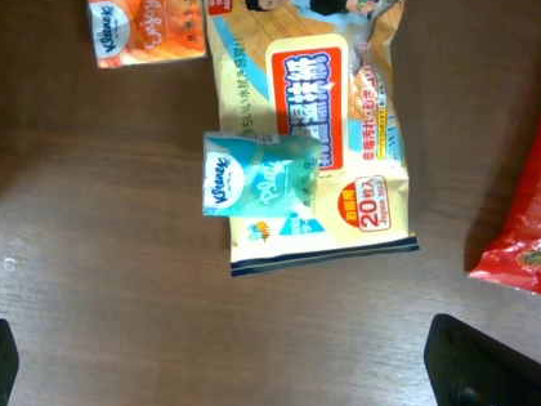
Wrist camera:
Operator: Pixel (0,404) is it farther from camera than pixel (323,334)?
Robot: No
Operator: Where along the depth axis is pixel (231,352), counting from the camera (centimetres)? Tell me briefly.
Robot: Depth: 36.9 cm.
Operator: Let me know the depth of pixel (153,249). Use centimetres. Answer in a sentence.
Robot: Pixel (153,249) sits about 33.7 cm away.
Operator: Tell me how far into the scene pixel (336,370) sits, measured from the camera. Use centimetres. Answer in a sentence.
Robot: It's about 37.7 cm away.
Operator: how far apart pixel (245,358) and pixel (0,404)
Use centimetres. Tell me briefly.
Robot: Somewhere around 30.4 cm.
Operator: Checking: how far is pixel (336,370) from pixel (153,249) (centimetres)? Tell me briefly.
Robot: ~19.2 cm
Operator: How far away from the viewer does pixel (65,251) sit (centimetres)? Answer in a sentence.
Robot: The depth is 33.5 cm.
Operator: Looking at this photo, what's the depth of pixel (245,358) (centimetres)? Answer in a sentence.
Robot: I'd say 37.1 cm.
